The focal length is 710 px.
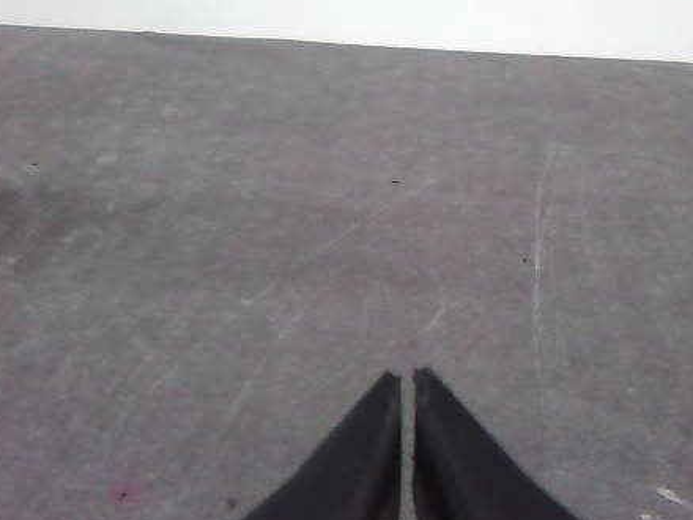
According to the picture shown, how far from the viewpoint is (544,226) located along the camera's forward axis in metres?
0.412

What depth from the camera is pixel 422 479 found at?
0.105m

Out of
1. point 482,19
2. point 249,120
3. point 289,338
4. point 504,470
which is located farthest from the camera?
point 482,19

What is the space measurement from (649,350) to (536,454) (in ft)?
0.293

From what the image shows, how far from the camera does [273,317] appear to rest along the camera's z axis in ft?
1.105

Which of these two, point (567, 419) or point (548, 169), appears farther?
point (548, 169)

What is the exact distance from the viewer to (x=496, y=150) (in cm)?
49.9

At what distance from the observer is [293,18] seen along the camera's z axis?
684mm

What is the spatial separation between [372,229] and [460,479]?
0.320 meters

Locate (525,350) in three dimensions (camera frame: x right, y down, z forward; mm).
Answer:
(81, 41, 320)

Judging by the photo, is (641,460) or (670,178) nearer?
(641,460)

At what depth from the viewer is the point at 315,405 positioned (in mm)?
291

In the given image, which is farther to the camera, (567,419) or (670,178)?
(670,178)

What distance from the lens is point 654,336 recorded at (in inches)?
12.96

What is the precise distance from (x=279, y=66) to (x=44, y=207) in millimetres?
278

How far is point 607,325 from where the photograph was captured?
336 mm

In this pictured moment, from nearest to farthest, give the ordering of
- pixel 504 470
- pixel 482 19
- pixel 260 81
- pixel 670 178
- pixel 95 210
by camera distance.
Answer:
pixel 504 470 → pixel 95 210 → pixel 670 178 → pixel 260 81 → pixel 482 19

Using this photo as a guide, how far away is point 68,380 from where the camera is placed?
0.301 metres

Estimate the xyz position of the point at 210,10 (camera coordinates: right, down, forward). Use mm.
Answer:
(-130, -239, 686)

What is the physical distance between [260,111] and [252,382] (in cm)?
29.4

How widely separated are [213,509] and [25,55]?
1.679ft

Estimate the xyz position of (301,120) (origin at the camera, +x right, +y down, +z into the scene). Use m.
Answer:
(-0.033, -0.104, 0.532)

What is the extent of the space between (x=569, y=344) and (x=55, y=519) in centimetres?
21.6
